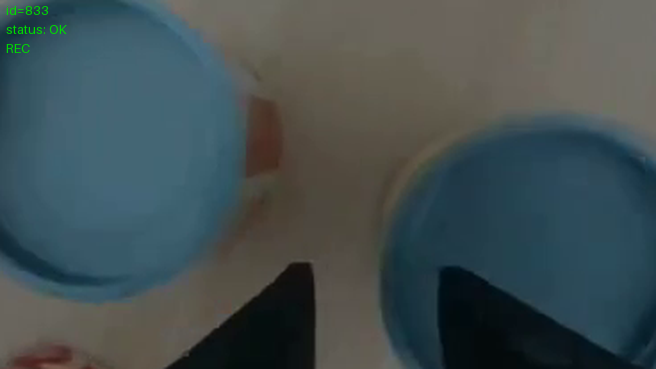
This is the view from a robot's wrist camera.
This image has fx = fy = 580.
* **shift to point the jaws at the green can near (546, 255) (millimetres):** right: 33, up: 3
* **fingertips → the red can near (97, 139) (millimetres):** 68
